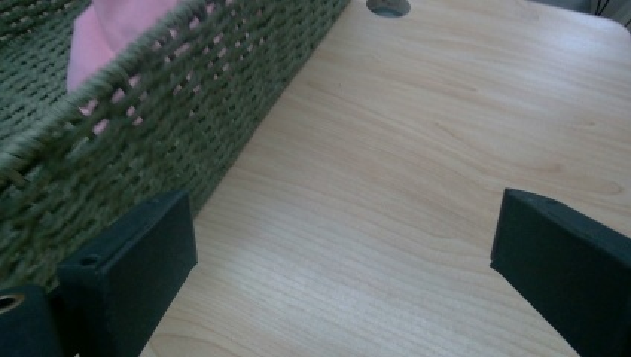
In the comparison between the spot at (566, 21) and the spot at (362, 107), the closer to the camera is the spot at (362, 107).
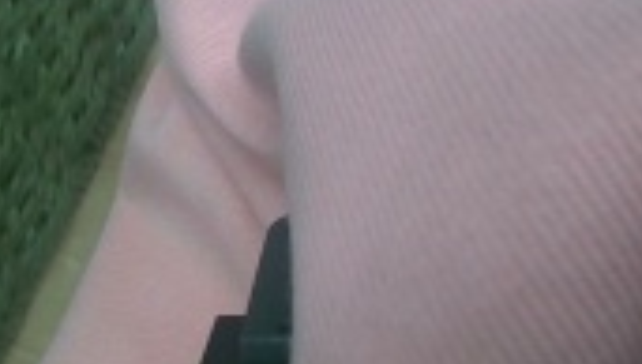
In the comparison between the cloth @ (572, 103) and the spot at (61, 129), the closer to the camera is the cloth @ (572, 103).
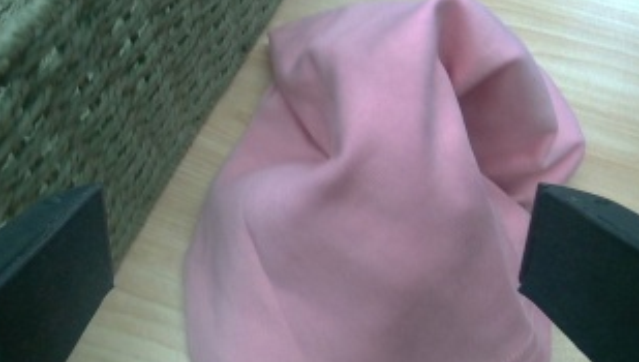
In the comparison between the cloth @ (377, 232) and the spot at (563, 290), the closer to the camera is the spot at (563, 290).
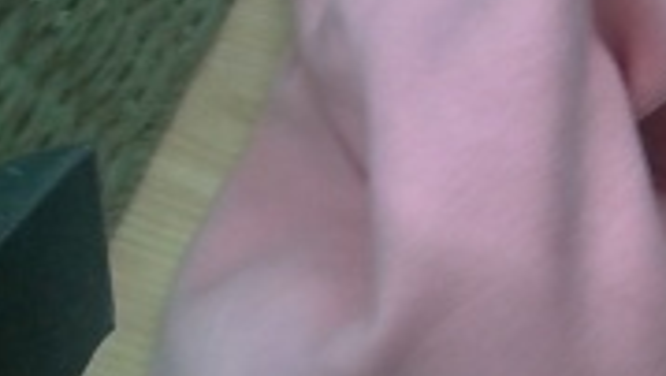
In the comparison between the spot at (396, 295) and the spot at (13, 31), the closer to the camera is the spot at (396, 295).
